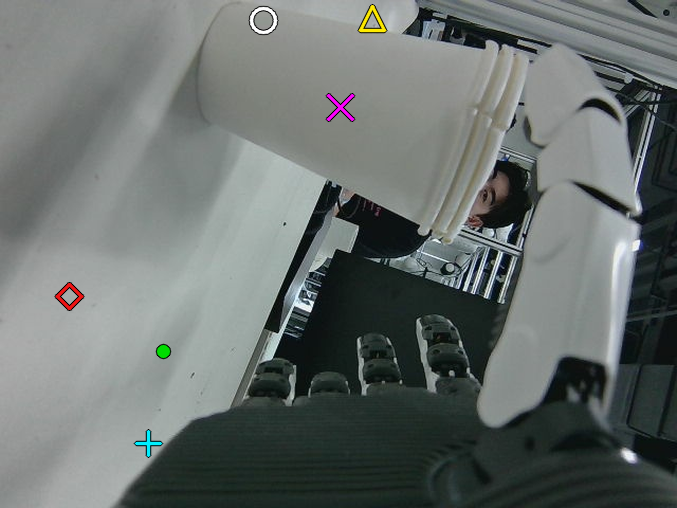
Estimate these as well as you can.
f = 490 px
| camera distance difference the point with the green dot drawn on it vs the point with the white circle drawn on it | 7.7cm. |
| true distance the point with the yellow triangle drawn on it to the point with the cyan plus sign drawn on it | 41.4cm. |
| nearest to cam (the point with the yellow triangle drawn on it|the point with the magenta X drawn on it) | The point with the magenta X drawn on it. |
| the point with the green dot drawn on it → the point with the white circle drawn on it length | 17.3cm. |
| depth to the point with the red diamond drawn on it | 16.4cm. |
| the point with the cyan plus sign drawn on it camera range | 29.2cm. |
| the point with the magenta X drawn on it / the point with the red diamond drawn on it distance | 11.3cm. |
